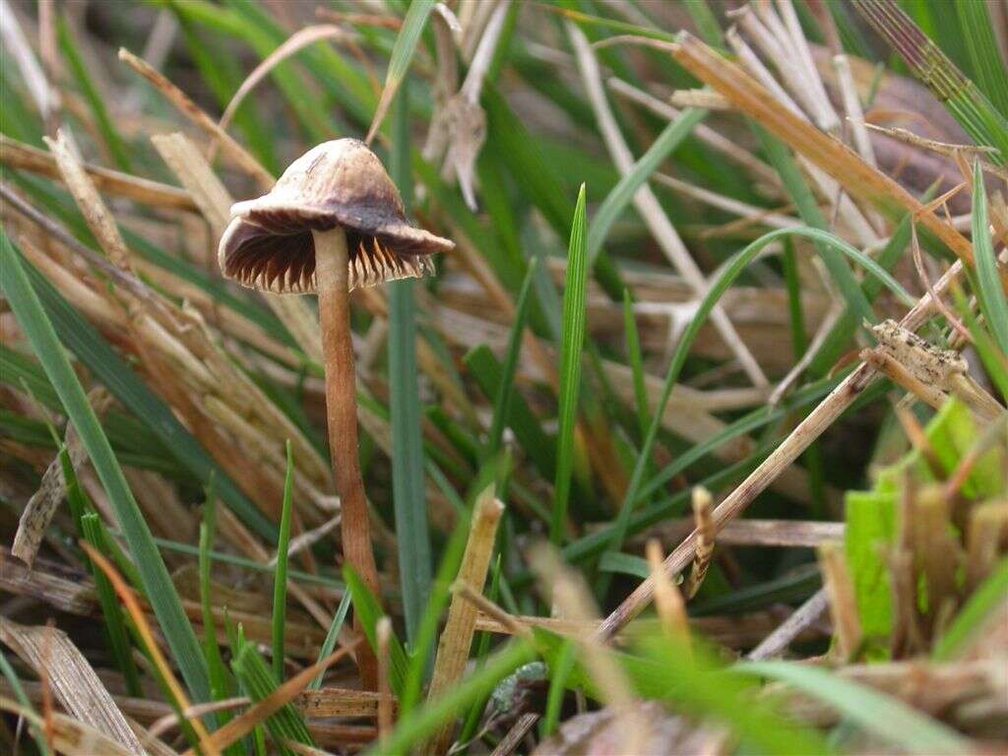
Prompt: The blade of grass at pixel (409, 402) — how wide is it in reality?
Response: 0.1 inches.

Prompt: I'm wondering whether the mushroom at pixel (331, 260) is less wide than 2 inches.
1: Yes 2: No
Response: 1

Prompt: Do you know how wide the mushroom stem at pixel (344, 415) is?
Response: 0.1 inches.

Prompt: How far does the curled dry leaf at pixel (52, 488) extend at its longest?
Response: 0.7 inches.

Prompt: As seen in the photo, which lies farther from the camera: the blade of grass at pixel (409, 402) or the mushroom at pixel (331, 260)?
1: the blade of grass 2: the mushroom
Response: 1

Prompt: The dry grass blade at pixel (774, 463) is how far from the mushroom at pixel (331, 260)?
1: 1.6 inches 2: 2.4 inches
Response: 1

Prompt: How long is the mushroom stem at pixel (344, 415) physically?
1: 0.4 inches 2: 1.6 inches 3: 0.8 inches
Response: 2

